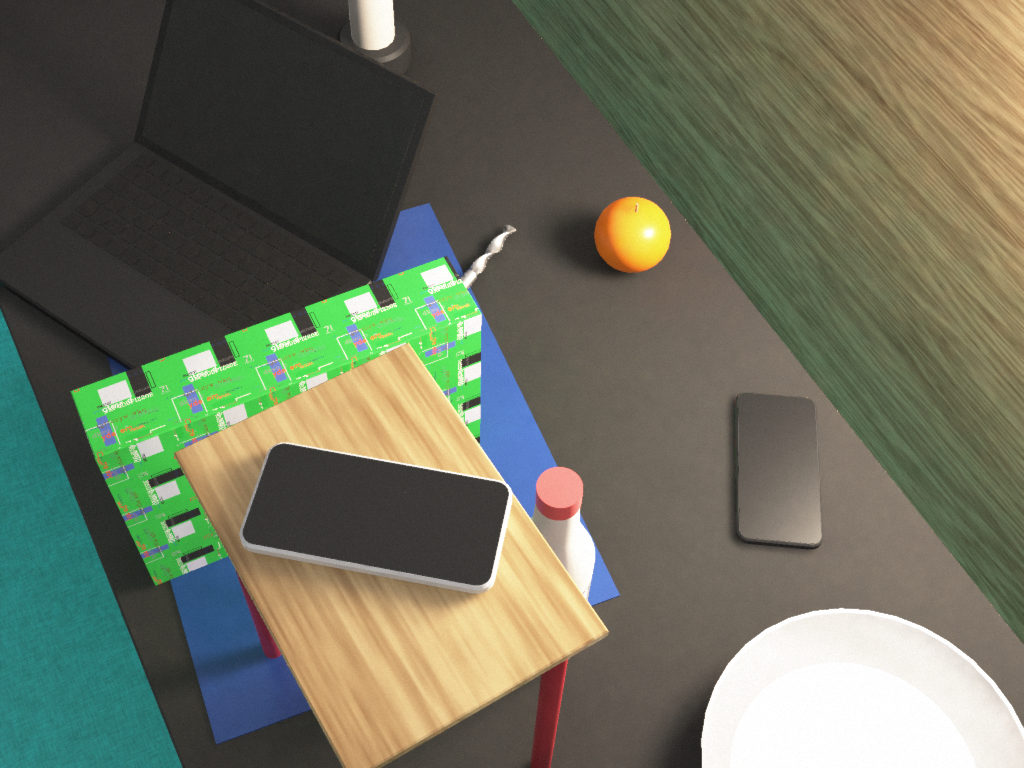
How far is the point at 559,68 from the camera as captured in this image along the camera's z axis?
1.37 metres

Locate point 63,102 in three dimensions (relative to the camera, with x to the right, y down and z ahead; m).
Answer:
(-0.462, -0.290, 1.326)

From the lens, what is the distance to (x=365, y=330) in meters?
0.93

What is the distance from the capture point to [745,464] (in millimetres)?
1096

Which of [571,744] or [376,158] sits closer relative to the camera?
[571,744]

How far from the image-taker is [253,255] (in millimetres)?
1202

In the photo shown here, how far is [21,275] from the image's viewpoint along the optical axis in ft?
3.88

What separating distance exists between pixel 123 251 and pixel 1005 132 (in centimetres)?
80.0

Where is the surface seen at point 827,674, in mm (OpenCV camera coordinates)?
(244, 225, 997)

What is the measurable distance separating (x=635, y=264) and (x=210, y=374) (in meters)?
0.44

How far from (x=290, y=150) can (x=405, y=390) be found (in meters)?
0.47

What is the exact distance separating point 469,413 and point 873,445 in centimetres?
66.2

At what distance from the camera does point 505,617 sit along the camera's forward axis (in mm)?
720

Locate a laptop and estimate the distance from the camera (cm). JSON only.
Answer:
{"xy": [229, 187], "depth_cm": 123.9}

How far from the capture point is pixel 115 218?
1.22 metres

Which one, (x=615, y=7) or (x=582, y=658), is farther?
(x=615, y=7)

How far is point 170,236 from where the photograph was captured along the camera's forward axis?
1211 mm

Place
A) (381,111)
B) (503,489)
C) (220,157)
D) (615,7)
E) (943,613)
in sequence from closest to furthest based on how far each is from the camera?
(503,489) → (943,613) → (381,111) → (220,157) → (615,7)
